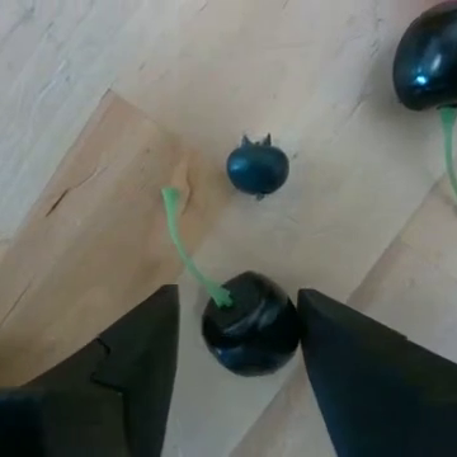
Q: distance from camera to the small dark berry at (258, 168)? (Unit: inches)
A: 3.9 inches.
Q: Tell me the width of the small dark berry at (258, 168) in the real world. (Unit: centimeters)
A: 1.4 centimeters.
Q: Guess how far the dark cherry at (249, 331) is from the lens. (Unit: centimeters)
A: 9.3 centimeters.
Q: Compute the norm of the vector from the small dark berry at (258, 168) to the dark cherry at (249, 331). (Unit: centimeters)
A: 3.8 centimeters.
